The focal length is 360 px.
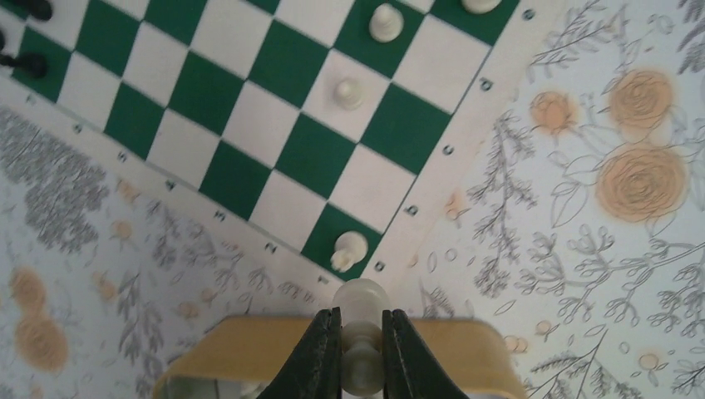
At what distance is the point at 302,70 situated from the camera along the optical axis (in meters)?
0.198

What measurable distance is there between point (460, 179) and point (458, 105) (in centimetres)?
3.9

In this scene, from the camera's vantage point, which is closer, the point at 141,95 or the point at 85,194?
the point at 141,95

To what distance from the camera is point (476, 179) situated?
0.191 m

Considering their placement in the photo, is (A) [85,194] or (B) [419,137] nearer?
(B) [419,137]

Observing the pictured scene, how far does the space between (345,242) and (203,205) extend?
0.303 ft

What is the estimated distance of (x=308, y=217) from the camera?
0.689 ft

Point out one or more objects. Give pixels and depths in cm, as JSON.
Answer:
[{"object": "flat checkered board", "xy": [249, 109], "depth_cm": 20.6}]

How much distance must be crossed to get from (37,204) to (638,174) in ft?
1.205

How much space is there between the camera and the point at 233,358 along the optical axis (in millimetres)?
184

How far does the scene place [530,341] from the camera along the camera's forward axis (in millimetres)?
199

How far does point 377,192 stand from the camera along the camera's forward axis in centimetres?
20.1

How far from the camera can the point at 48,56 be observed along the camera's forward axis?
0.225 m

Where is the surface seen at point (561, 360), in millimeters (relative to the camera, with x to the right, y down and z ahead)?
(115, 90, 198)

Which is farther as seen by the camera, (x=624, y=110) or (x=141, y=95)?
(x=141, y=95)

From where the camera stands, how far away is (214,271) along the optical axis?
0.229m

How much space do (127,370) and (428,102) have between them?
27.4cm

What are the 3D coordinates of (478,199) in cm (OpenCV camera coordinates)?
(6.7, 0.1, 19.3)
